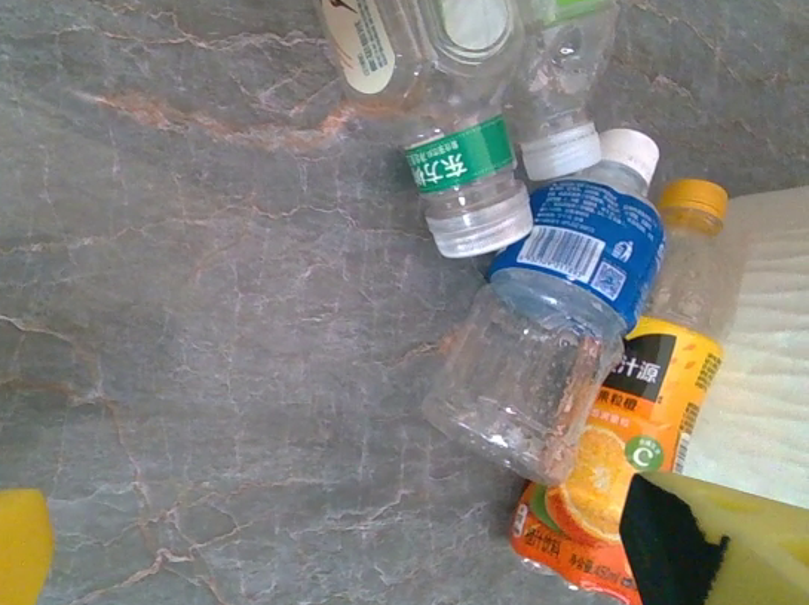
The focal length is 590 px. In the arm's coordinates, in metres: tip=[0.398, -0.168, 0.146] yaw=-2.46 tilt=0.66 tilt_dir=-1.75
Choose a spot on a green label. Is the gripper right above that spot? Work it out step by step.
Green label: at (450, 160)
Spot straight below the gripper: (150, 375)
Offset right in the image ≈ 0.102 m
Offset up in the image ≈ 0.076 m
Image right, in the arm's axes = (cos(yaw), sin(yaw)) = (cos(-2.46), sin(-2.46)) = (-0.777, -0.630)
Image up, in the arm's axes = (-sin(yaw), cos(yaw)) = (0.630, -0.777)
Move = offset right · image right + offset up · image up = 0.102 · (-0.777, -0.630) + 0.076 · (0.630, -0.777) = (-0.031, -0.123) m
Goal = tip + move = (0.398, -0.168) + (-0.031, -0.123) = (0.367, -0.291) m
Length of the move = √((-0.031)² + (-0.123)²) = 0.127 m
Lined up (within 0.02 m)? 0.127 ≥ 0.02, so no
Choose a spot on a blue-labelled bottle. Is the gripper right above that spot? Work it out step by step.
Blue-labelled bottle: at (536, 349)
Spot straight below the gripper: (150, 375)
Offset right in the image ≈ 0.138 m
Offset up in the image ≈ 0.003 m
Image right, in the arm's axes = (cos(yaw), sin(yaw)) = (cos(-2.46), sin(-2.46)) = (-0.777, -0.630)
Image up, in the arm's axes = (-sin(yaw), cos(yaw)) = (0.630, -0.777)
Move = offset right · image right + offset up · image up = 0.138 · (-0.777, -0.630) + 0.003 · (0.630, -0.777) = (-0.105, -0.089) m
Goal = tip + move = (0.398, -0.168) + (-0.105, -0.089) = (0.293, -0.257) m
Length of the move = √((-0.105)² + (-0.089)²) = 0.138 m
Lined up (within 0.02 m)? 0.138 ≥ 0.02, so no
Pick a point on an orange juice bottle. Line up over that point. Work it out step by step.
Orange juice bottle: at (642, 418)
Spot straight below the gripper: (150, 375)
Offset right in the image ≈ 0.198 m
Offset up in the image ≈ -0.032 m
Image right, in the arm's axes = (cos(yaw), sin(yaw)) = (cos(-2.46), sin(-2.46)) = (-0.777, -0.630)
Image up, in the arm's axes = (-sin(yaw), cos(yaw)) = (0.630, -0.777)
Move = offset right · image right + offset up · image up = 0.198 · (-0.777, -0.630) + (-0.032) · (0.630, -0.777) = (-0.174, -0.100) m
Goal = tip + move = (0.398, -0.168) + (-0.174, -0.100) = (0.224, -0.268) m
Length of the move = √((-0.174)² + (-0.100)²) = 0.201 m
Lined up before the move (within 0.02 m)? 0.201 ≥ 0.02, so no
